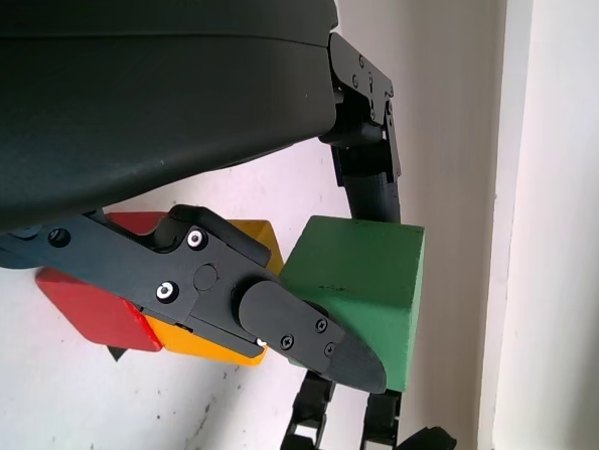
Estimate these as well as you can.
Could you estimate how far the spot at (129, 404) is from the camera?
23.7 cm
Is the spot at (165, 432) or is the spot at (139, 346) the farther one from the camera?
the spot at (165, 432)
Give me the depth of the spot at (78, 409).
20.5 cm
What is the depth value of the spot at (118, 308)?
17.5 cm
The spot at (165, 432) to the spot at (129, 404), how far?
4.6 cm
